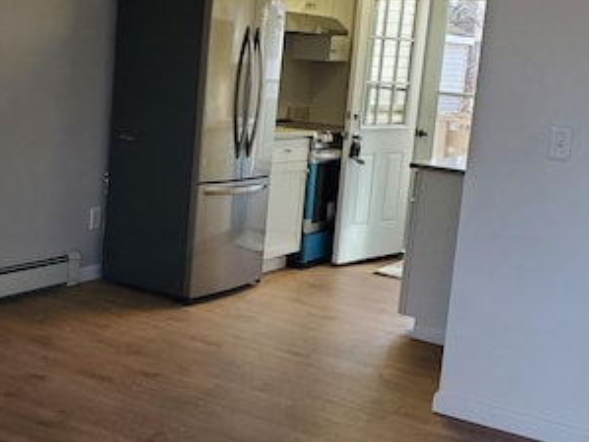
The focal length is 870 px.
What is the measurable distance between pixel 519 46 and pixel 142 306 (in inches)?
95.3

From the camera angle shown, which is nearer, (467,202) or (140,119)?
(467,202)

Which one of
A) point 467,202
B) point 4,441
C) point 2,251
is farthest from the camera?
point 2,251

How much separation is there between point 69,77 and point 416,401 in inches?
99.6

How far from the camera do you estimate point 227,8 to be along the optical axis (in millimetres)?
4680

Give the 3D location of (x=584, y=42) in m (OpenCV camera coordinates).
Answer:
(1.07, -0.67, 3.33)

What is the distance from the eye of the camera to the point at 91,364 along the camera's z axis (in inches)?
150

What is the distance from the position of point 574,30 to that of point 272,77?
2163mm

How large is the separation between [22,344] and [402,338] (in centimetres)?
195

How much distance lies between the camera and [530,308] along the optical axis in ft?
11.6

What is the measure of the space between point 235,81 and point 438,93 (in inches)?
91.2

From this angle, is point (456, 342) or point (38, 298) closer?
point (456, 342)

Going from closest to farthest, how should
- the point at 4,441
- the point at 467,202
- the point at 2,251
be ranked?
1. the point at 4,441
2. the point at 467,202
3. the point at 2,251

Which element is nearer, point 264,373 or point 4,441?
point 4,441

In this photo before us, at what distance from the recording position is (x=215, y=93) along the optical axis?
4.71 meters

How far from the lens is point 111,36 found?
4936mm

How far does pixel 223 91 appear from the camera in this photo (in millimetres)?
4765

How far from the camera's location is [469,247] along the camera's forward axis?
3.62m

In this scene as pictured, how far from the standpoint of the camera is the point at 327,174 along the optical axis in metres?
6.04

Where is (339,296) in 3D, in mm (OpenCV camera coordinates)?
(267, 459, 5352)

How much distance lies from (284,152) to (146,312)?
1.51m

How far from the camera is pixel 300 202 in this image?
5825mm

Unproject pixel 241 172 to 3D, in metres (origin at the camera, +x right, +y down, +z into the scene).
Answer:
(-0.31, -0.28, 5.03)
